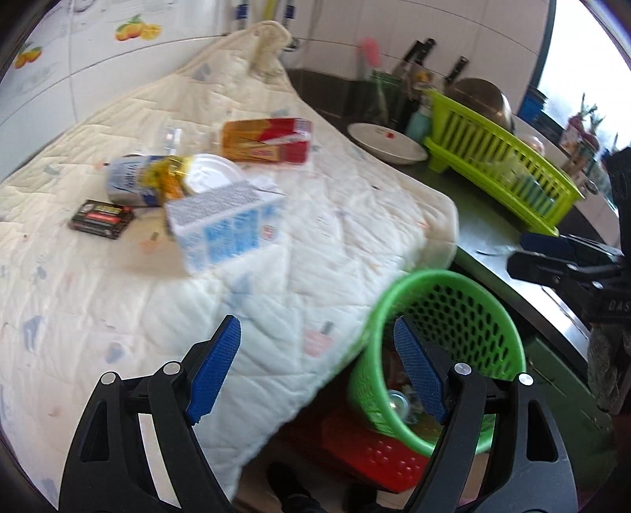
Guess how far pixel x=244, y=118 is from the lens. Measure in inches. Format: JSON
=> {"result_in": 16.5}
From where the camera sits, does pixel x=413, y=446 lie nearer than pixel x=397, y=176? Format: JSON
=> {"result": true}
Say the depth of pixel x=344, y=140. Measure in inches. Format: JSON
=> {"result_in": 17.5}
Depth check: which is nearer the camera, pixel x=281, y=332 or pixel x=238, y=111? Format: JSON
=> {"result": "pixel x=281, y=332"}
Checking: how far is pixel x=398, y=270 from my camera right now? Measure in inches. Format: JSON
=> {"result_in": 11.5}
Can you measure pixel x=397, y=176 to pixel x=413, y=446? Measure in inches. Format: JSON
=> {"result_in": 16.1}
